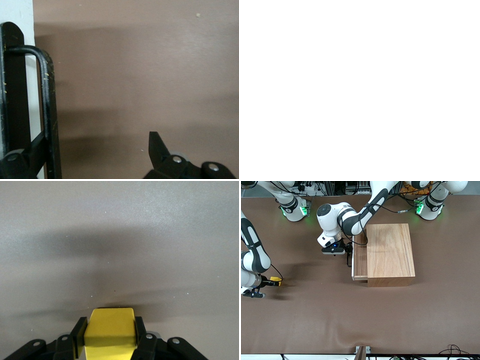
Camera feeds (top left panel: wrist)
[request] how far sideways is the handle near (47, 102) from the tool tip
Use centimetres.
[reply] left by 4.2 cm
